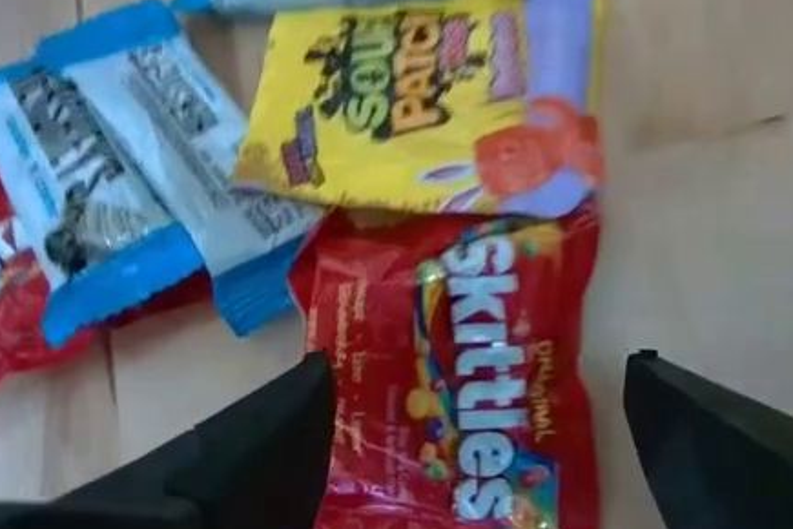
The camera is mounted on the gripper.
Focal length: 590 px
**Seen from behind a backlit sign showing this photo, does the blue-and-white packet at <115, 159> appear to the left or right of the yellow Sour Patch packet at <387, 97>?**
Right.

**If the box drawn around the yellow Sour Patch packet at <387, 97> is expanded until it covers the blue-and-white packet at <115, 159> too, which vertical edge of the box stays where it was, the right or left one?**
Right.

